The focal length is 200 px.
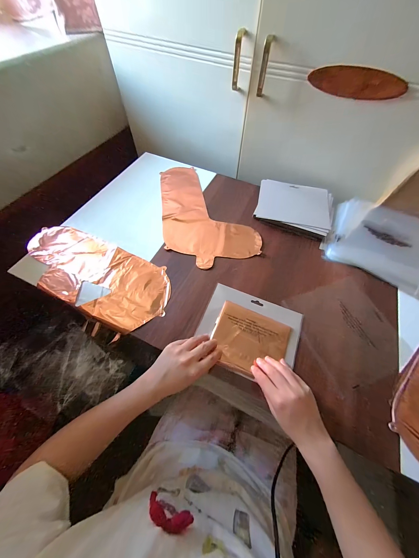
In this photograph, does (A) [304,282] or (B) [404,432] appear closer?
(B) [404,432]

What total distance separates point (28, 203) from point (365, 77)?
0.954 meters

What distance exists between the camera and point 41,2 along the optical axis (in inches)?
27.74

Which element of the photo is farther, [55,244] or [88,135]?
[88,135]

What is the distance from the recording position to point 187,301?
45.6 cm

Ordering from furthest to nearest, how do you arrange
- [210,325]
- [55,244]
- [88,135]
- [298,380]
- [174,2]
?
[88,135] > [174,2] > [55,244] > [210,325] > [298,380]

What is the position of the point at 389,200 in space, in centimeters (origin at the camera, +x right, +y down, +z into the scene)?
(48.2, -21.2, 54.8)

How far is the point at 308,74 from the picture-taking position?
460 millimetres

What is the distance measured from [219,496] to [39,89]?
1.317m

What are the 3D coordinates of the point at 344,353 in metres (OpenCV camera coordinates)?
(0.270, 0.149, 0.407)

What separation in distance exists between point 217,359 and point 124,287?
26.4cm

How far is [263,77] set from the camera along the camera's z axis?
47.7 centimetres

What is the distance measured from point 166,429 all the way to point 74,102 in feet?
4.244

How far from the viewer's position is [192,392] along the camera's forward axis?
554 mm

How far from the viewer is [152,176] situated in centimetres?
73.3

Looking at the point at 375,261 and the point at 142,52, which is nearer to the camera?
the point at 375,261

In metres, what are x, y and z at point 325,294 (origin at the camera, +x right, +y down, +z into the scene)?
(0.266, 0.036, 0.469)

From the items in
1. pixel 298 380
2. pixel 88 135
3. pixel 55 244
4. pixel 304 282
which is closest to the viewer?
pixel 298 380

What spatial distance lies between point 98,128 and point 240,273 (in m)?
1.102

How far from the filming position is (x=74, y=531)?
212 millimetres

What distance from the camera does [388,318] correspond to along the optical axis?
0.447 metres

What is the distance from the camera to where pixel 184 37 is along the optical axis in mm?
687

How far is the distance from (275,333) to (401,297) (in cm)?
32.5
